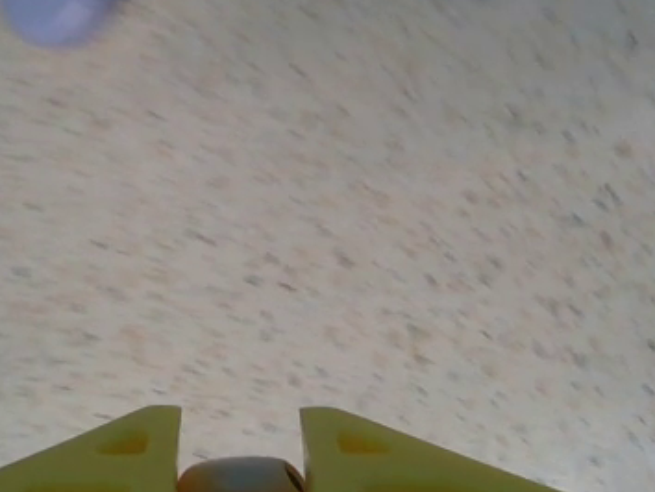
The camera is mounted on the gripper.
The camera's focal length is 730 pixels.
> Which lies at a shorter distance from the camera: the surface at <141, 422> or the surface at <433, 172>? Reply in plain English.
The surface at <141, 422> is in front.
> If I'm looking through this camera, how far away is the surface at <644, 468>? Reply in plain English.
0.21 metres, roughly.
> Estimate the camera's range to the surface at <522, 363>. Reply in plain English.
It's about 0.21 metres away.
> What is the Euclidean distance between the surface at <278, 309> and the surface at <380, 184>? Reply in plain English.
approx 0.05 metres
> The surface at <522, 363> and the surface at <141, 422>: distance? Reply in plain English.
Estimated: 0.15 metres.
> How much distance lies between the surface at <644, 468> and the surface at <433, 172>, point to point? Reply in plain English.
Best guess: 0.10 metres.
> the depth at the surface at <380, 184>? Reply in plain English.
Maybe 0.22 metres.
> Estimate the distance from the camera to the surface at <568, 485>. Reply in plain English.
It's about 0.22 metres away.
